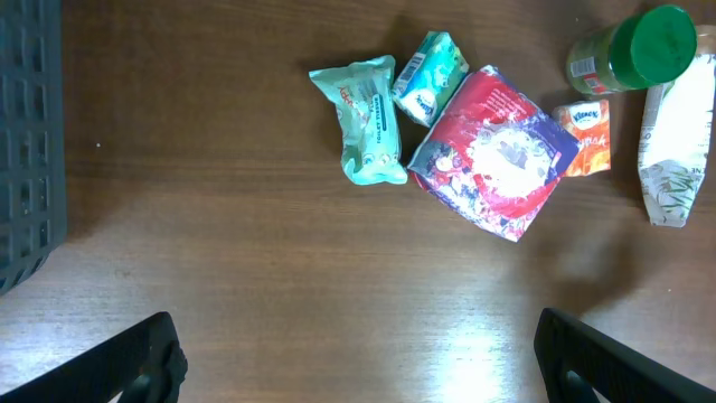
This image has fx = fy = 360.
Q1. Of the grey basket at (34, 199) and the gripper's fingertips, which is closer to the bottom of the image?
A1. The gripper's fingertips are nearer the bottom of the image than the grey basket at (34, 199).

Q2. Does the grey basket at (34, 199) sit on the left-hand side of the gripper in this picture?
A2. Yes

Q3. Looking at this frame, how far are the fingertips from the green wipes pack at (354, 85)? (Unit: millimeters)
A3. Measured from the fingertips, the green wipes pack at (354, 85) is 274 millimeters away.

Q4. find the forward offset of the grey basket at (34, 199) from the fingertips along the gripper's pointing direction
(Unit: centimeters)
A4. Projected onto the approach axis, the distance from the fingertips to the grey basket at (34, 199) comes to 18.8 centimeters.

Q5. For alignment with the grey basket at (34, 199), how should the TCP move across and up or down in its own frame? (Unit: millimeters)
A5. The sideways and vertical offset from the gripper's axis to the grey basket at (34, 199) is 259 millimeters to the left and 52 millimeters down.

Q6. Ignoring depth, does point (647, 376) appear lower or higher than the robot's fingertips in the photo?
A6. Point (647, 376) is lower in the photo.

